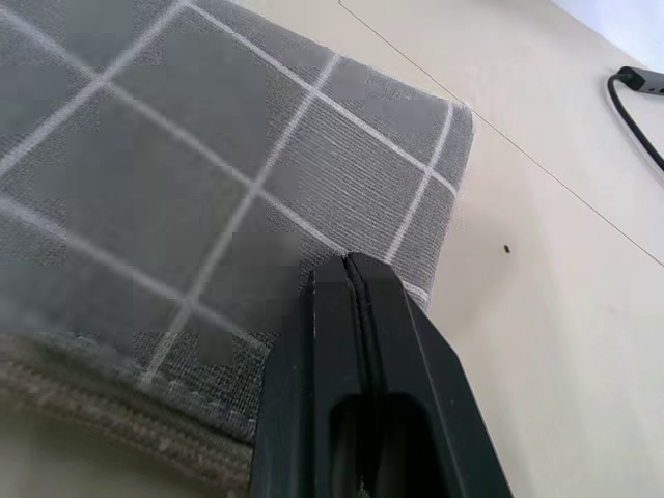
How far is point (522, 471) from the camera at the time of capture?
0.103m

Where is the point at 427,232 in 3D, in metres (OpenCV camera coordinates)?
(0.029, -0.005, 0.118)

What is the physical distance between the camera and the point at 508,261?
0.150 m

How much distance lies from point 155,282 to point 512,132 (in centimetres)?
21.9

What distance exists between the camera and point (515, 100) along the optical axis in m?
0.265

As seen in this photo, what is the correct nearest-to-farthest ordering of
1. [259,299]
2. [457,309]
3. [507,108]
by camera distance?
[259,299] < [457,309] < [507,108]

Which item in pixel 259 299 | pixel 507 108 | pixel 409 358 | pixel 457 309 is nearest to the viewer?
pixel 409 358

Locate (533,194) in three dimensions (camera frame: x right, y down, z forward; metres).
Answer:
(0.099, -0.026, 0.193)

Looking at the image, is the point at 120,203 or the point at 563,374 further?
the point at 563,374

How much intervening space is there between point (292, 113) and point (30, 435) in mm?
92

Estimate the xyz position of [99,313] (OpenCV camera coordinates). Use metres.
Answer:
(-0.041, 0.012, 0.073)

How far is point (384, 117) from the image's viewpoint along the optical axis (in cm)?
12.6

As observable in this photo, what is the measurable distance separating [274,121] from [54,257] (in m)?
0.062

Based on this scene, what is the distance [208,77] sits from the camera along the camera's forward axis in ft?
0.353

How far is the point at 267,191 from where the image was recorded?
0.327 ft

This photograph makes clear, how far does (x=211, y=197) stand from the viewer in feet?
0.303

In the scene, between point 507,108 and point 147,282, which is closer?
point 147,282

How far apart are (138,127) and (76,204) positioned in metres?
0.024

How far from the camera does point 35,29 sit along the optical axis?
9.3cm

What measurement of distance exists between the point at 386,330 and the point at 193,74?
0.085 meters

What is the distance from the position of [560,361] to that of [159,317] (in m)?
0.122

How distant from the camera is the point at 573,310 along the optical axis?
0.485 feet

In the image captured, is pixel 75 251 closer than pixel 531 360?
Yes
